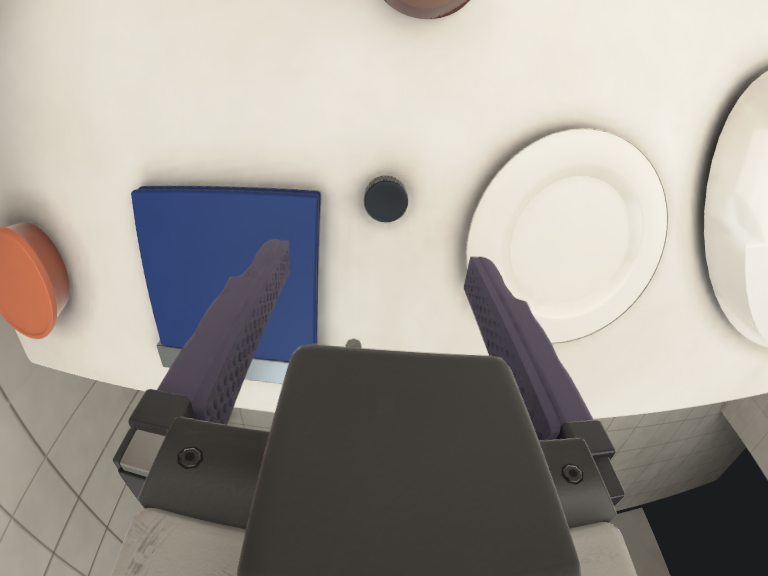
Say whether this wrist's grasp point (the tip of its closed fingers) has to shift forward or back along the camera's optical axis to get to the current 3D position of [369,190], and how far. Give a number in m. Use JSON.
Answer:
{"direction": "forward", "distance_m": 0.090}

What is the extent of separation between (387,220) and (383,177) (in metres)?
0.032

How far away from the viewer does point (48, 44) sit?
0.188 m

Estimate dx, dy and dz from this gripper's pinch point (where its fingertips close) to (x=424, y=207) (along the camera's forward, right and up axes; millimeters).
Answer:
(115, 33, 51)

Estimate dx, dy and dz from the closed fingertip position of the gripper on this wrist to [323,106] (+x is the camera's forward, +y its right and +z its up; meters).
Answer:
(0.075, -0.041, 0.119)

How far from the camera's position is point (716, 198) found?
0.247 metres

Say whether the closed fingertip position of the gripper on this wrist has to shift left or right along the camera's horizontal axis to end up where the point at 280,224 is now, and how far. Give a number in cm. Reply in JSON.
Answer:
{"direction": "left", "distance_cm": 7.4}

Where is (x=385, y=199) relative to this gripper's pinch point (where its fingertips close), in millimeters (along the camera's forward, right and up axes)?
(93, 3, 52)

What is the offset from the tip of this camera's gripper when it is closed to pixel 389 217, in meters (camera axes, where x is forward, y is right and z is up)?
(0.100, 0.006, 0.040)

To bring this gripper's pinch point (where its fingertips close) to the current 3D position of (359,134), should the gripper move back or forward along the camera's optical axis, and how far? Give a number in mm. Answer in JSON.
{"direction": "forward", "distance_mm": 86}

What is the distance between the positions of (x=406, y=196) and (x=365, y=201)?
0.096 feet

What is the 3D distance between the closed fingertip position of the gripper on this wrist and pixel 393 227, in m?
0.128

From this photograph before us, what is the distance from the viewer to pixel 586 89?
0.233m

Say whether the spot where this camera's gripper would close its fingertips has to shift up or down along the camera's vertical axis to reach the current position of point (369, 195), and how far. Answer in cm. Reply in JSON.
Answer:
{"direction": "up", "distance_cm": 5.5}

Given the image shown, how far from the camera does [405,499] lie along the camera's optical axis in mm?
31

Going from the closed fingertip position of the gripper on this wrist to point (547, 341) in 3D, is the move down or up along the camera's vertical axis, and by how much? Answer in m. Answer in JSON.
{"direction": "down", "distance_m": 0.028}

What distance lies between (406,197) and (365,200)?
0.096 feet

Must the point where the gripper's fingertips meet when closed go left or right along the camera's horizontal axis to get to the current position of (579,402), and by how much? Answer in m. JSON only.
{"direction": "right", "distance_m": 0.054}

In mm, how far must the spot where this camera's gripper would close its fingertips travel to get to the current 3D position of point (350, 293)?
155

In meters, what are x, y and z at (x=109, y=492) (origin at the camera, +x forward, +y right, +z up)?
(0.647, -0.669, -0.499)
